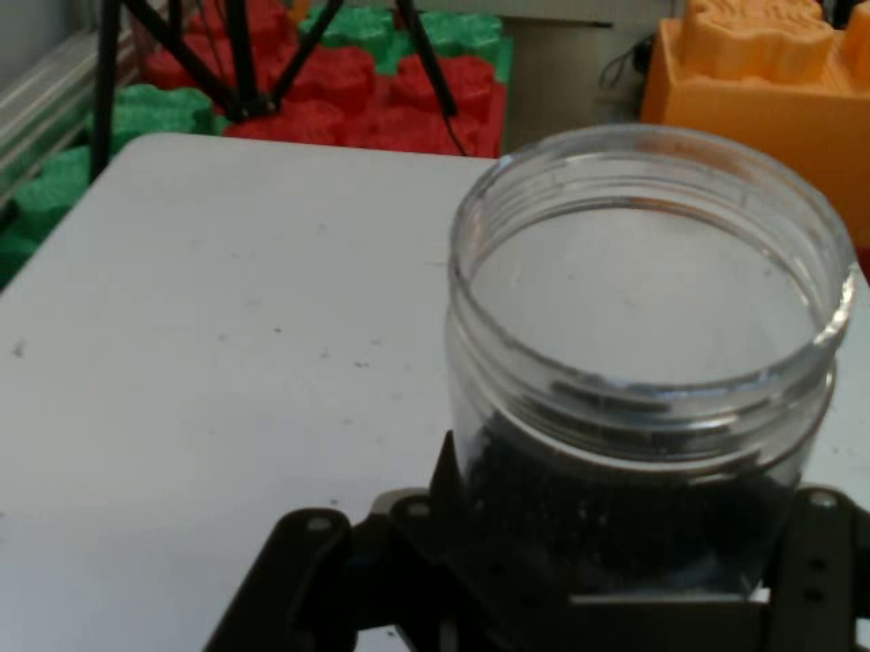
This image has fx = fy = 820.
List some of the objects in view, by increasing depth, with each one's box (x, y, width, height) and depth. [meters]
orange toy block: [642, 0, 228, 247], 0.723 m
green toy block: [11, 173, 77, 71], 0.763 m
green toy block: [0, 230, 37, 58], 0.766 m
green toy block: [42, 145, 49, 32], 0.815 m
black tripod: [91, 0, 367, 179], 0.870 m
red toy block: [347, 106, 133, 50], 0.877 m
green toy block: [86, 103, 112, 52], 0.879 m
red toy block: [224, 101, 121, 44], 0.885 m
green toy block: [117, 84, 98, 50], 0.925 m
red toy block: [393, 56, 102, 65], 0.973 m
red toy block: [265, 46, 110, 69], 0.973 m
red toy block: [143, 35, 94, 55], 0.990 m
green toy block: [421, 11, 82, 54], 1.074 m
green toy block: [299, 7, 97, 60], 1.079 m
green toy block: [378, 31, 136, 55], 1.111 m

